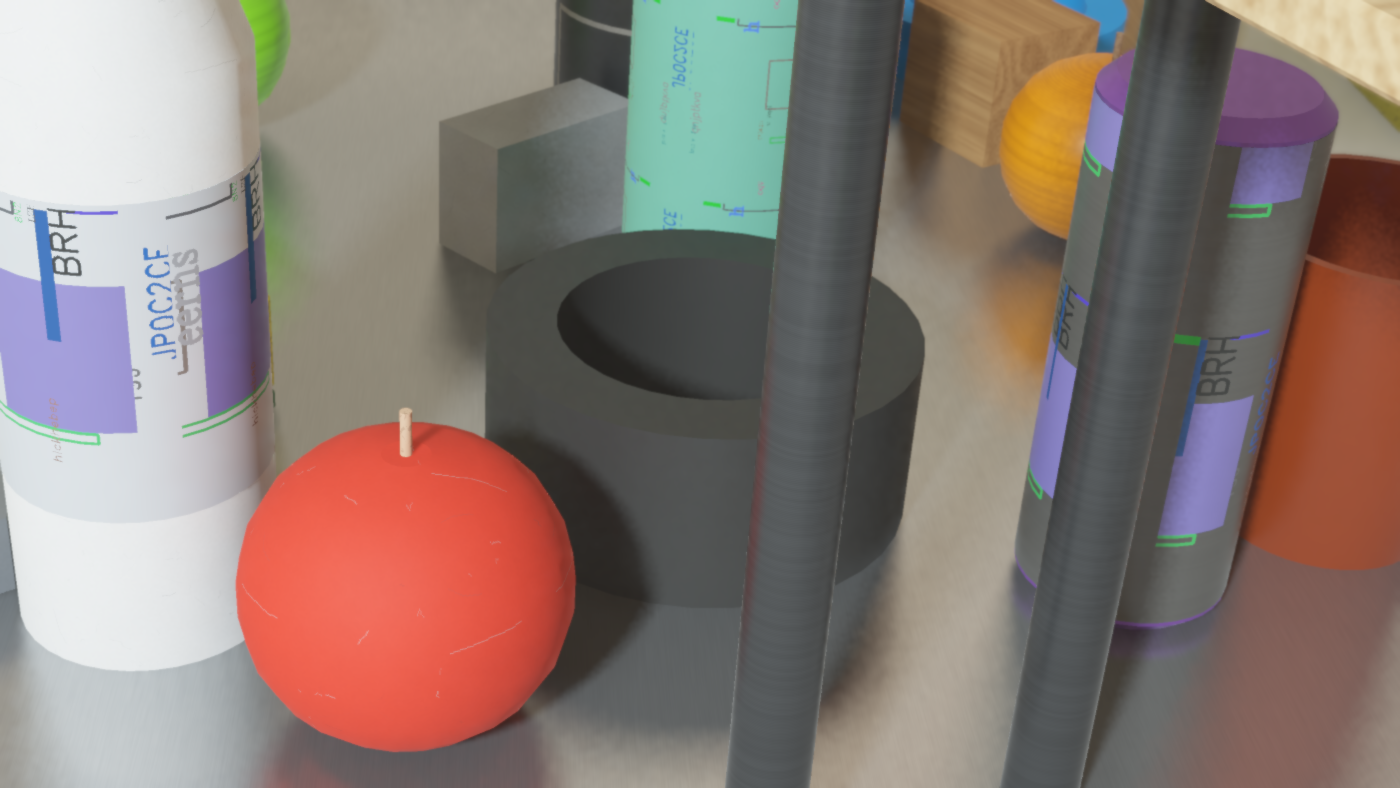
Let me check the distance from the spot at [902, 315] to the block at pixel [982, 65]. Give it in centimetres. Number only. 22.3
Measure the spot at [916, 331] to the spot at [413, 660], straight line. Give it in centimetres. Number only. 17.5
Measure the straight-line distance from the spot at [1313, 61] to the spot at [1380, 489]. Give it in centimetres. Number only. 286.9
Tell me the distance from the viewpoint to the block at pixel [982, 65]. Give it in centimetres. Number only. 71.3
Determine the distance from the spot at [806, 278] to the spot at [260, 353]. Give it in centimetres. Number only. 15.7
